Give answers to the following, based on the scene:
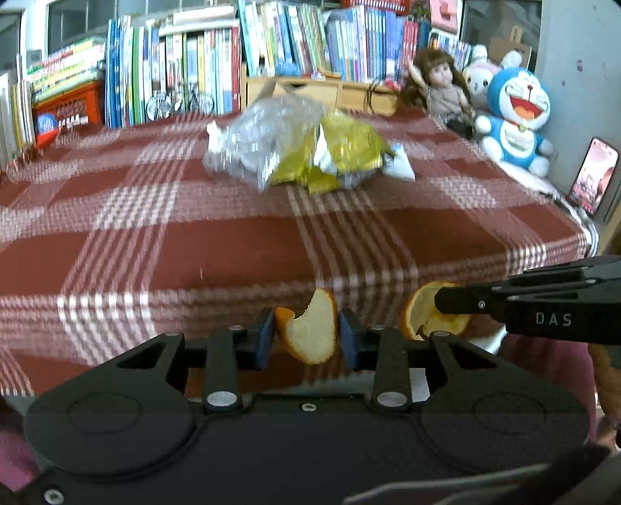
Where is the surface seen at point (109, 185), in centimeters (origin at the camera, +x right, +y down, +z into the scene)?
(-25.1, -7.4, 29.7)

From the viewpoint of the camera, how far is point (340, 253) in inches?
8.99

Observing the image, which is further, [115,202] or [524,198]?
[524,198]

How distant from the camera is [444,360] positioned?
0.073 meters

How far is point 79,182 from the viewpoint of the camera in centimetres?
30.2

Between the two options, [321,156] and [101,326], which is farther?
[321,156]

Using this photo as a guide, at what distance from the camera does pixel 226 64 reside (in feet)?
1.958

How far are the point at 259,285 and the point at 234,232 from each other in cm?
6.6

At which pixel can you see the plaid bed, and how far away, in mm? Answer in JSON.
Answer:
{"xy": [194, 241], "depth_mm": 227}

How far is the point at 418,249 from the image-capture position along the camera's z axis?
0.789ft

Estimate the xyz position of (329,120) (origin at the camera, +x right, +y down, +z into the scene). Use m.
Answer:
(0.024, -0.144, 0.316)

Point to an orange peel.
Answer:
(311, 332)

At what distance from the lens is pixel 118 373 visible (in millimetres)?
61

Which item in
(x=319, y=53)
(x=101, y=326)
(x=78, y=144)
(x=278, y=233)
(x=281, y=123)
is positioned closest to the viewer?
(x=101, y=326)

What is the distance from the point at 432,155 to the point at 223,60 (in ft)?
1.771

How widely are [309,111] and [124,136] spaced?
41.9 centimetres

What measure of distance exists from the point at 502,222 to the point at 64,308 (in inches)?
17.80

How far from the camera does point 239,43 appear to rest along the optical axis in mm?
572

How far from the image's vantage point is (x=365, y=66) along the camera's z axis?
673 mm
